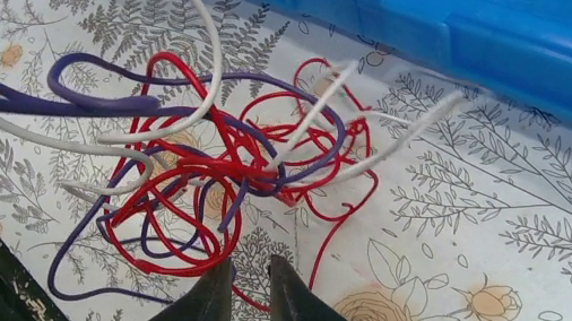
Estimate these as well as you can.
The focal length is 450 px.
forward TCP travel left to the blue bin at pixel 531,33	0.068 m
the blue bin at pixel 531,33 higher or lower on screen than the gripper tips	higher
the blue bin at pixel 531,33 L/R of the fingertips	right
